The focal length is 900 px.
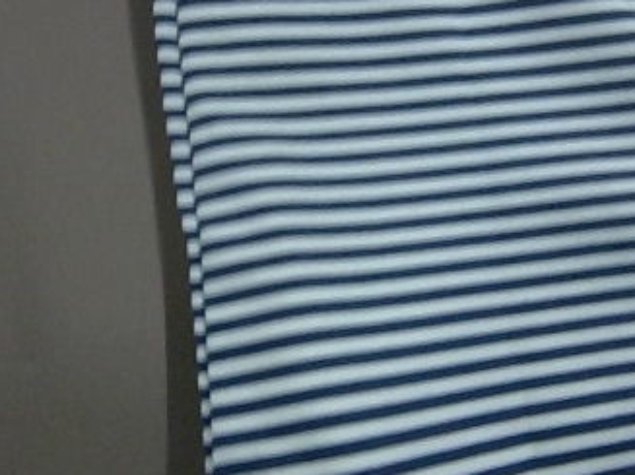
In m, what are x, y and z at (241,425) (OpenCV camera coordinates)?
(-0.018, 0.045, 0.219)

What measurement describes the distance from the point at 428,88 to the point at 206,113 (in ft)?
0.206

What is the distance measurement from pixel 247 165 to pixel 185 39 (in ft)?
0.123

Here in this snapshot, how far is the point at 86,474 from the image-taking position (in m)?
0.214

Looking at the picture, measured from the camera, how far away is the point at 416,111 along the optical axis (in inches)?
9.82

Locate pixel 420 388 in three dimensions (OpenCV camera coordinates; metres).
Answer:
(0.026, 0.038, 0.235)

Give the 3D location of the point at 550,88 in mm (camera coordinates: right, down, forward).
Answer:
(66, -43, 263)

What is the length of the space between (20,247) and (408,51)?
0.117m

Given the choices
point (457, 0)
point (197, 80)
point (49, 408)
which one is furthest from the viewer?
point (457, 0)

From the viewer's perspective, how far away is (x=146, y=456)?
21.9 centimetres

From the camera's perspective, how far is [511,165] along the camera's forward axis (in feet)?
0.832

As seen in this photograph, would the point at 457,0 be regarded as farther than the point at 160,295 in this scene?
Yes

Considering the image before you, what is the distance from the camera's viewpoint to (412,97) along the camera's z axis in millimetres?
250

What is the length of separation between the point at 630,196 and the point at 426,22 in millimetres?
76

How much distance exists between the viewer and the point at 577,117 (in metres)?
0.263

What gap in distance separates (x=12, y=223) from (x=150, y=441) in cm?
6.3

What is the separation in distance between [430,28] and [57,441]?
0.148m

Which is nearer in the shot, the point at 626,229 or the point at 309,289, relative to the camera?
the point at 309,289

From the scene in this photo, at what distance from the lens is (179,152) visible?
231 millimetres

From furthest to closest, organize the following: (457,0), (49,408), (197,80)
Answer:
1. (457,0)
2. (197,80)
3. (49,408)

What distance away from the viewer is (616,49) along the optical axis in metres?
0.265

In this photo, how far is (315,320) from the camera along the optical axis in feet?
0.749

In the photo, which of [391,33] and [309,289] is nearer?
[309,289]
